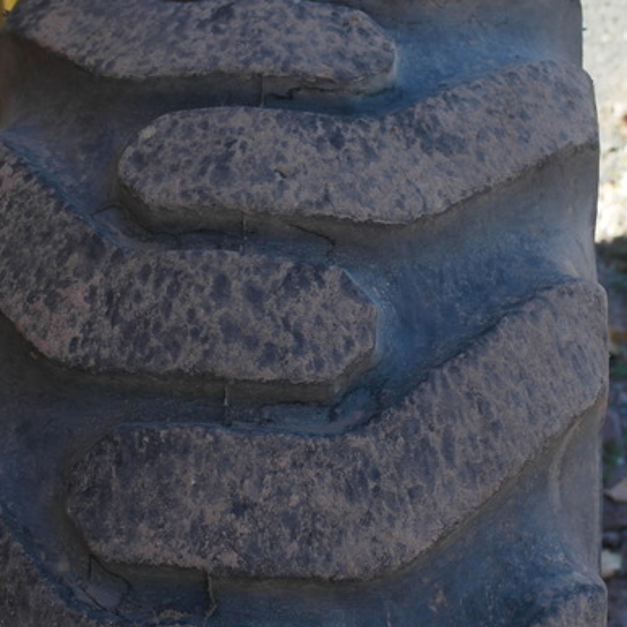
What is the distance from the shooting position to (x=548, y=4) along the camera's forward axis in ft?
4.30

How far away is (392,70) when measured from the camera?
42.2 inches

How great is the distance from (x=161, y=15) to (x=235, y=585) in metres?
0.48

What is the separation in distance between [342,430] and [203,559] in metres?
0.13

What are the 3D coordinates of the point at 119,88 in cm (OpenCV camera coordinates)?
(-16, -19, 108)

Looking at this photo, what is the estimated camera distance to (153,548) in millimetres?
878

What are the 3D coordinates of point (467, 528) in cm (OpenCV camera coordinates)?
(11, 15, 94)

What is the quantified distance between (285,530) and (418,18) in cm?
51

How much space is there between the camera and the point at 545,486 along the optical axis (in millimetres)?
1015

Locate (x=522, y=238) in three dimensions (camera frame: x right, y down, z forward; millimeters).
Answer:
(176, -63, 1100)

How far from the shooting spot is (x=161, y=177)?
3.21 feet

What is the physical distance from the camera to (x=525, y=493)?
99cm

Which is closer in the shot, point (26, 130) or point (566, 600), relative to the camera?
point (566, 600)

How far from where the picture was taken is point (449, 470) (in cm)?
91

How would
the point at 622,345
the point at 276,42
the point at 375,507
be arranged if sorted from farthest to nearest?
the point at 622,345
the point at 276,42
the point at 375,507

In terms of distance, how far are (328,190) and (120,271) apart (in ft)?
0.53

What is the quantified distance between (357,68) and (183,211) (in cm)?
19

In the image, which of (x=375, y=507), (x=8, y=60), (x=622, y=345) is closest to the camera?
(x=375, y=507)

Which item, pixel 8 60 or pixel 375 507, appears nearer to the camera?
pixel 375 507

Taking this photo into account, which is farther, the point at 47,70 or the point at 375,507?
the point at 47,70

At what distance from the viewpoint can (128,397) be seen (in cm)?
94

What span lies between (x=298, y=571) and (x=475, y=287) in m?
0.29

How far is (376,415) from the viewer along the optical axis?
906 mm
